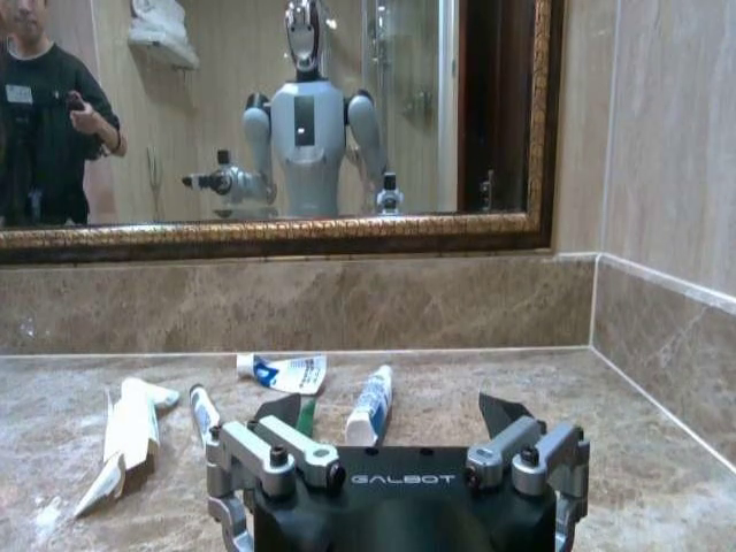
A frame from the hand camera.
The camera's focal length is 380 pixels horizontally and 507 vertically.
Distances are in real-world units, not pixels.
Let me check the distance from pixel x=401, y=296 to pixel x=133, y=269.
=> 16.8 inches.
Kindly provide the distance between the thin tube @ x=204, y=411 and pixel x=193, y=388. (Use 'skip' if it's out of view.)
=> 2.5 inches.
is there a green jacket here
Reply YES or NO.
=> NO.
